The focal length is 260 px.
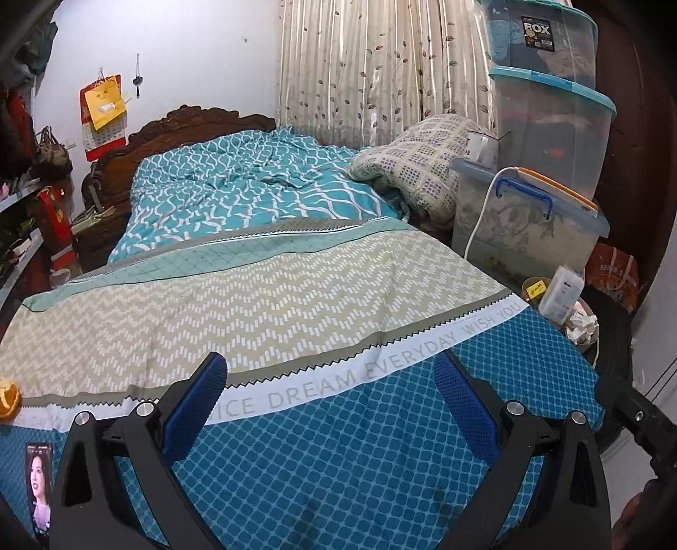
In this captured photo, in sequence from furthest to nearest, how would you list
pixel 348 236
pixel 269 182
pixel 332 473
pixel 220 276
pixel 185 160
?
pixel 185 160, pixel 269 182, pixel 348 236, pixel 220 276, pixel 332 473

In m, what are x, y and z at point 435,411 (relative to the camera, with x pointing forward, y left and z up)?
(0.234, -0.108, -0.133)

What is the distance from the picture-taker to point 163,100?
1.359 m

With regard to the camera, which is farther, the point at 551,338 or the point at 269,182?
the point at 269,182

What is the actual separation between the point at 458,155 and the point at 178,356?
88.3cm

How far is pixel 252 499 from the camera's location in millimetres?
157

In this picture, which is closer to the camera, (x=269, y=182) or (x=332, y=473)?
(x=332, y=473)

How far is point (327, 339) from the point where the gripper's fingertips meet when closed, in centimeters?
19.9

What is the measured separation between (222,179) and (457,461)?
4.733 feet

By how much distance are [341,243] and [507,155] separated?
0.515 metres

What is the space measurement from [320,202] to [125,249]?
592mm

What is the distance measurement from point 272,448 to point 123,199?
2.171m

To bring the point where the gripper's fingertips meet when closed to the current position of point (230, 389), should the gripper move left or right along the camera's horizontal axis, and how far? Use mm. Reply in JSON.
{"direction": "left", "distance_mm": 113}

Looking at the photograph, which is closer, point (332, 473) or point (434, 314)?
point (332, 473)

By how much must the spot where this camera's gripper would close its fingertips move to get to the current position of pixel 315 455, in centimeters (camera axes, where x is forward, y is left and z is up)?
(6.8, 1.5, -12.0)

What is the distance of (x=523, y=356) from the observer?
0.280 m

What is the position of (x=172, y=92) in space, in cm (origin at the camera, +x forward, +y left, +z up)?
(136.8, 130.9, 157.0)

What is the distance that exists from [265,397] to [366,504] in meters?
0.150

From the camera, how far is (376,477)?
0.179 metres

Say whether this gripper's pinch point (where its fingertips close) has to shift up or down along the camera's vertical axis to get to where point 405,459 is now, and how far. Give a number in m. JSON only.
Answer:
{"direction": "down", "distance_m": 0.125}

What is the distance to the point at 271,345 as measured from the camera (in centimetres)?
31.5

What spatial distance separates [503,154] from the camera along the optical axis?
52.0cm

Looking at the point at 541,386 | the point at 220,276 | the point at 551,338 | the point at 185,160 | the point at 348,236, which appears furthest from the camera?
the point at 185,160

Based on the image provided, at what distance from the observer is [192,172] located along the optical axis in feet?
4.401

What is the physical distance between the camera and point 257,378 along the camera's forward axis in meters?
0.272

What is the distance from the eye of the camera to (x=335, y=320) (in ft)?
1.173

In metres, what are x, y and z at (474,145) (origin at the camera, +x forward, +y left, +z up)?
(0.511, -0.355, 0.348)
